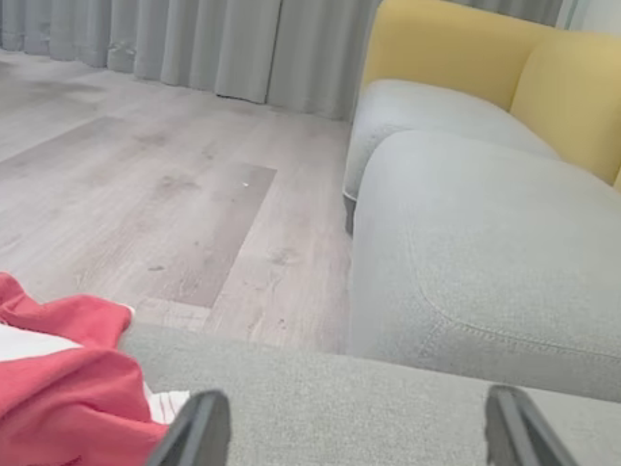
Q1. Which is the closer of the two, pixel <240, 356> or pixel <499, 426>?
A1. pixel <499, 426>

Q2. How far is pixel <288, 190> from where the picture was taken (m)? Leave out the unit.
A2. 2.26

Q3. distance from camera to pixel <380, 104> (m)? Leave out the unit.
A3. 2.15

Q4. What's the spatial distance between pixel <288, 190> and pixel <115, 61> (m)? Leave out the unit.
A4. 1.98

Q5. Please identify which of pixel <321, 217> and pixel <115, 61> is nearest the camera.
A5. pixel <321, 217>

Q6. What's the camera's distance to pixel <317, 45> (m)? Leave out the unit.
A6. 3.75

